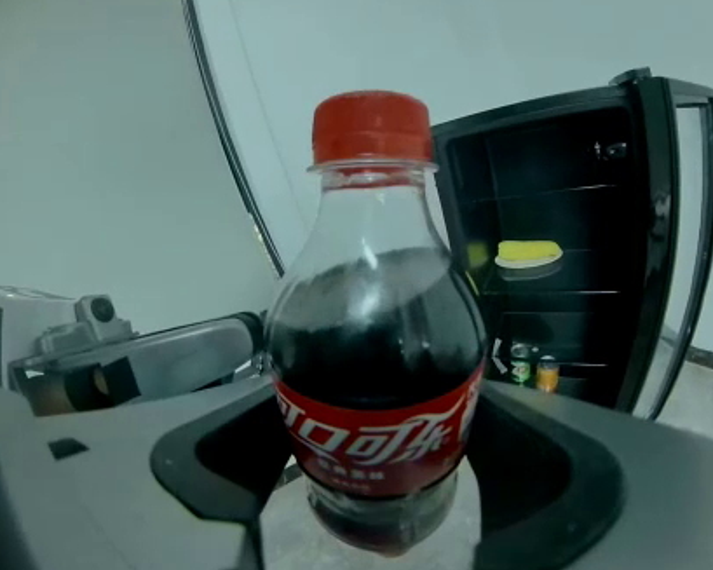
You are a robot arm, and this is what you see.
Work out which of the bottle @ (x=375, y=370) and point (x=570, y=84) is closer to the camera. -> bottle @ (x=375, y=370)
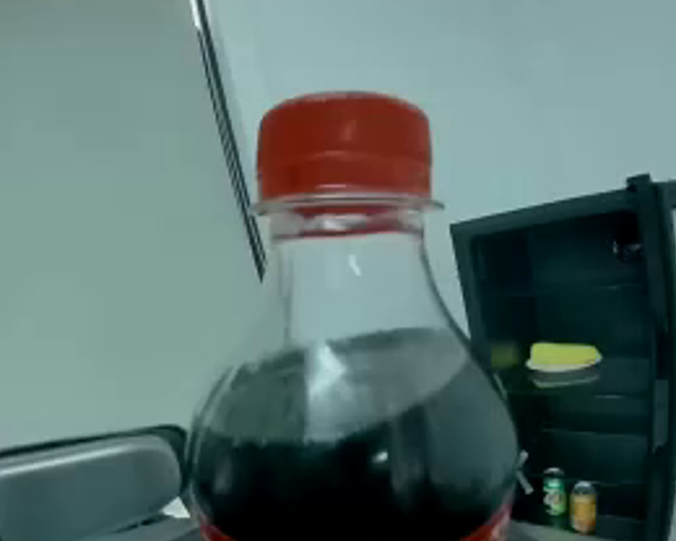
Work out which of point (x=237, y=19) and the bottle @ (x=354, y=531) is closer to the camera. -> bottle @ (x=354, y=531)
